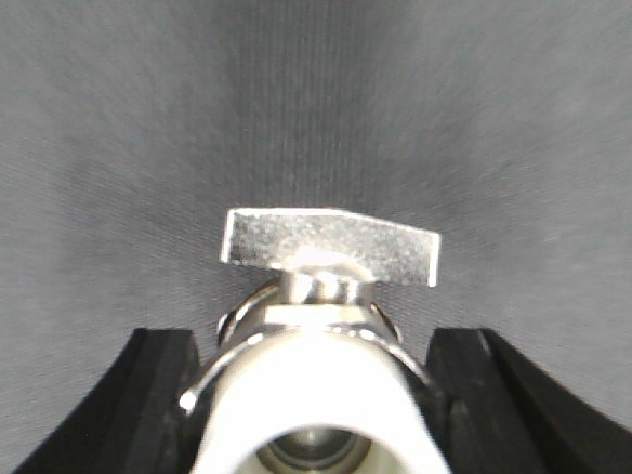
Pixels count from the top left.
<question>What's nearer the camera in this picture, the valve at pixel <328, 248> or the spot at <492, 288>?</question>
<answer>the valve at pixel <328, 248></answer>
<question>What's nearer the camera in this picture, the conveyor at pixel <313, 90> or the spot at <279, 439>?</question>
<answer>the spot at <279, 439></answer>
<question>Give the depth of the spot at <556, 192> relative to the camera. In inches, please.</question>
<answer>7.8 inches</answer>
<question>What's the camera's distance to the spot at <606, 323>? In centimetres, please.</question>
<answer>20.6 centimetres</answer>
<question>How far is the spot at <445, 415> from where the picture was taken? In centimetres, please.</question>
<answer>9.2 centimetres</answer>
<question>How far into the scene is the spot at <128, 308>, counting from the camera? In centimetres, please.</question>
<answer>19.9 centimetres</answer>
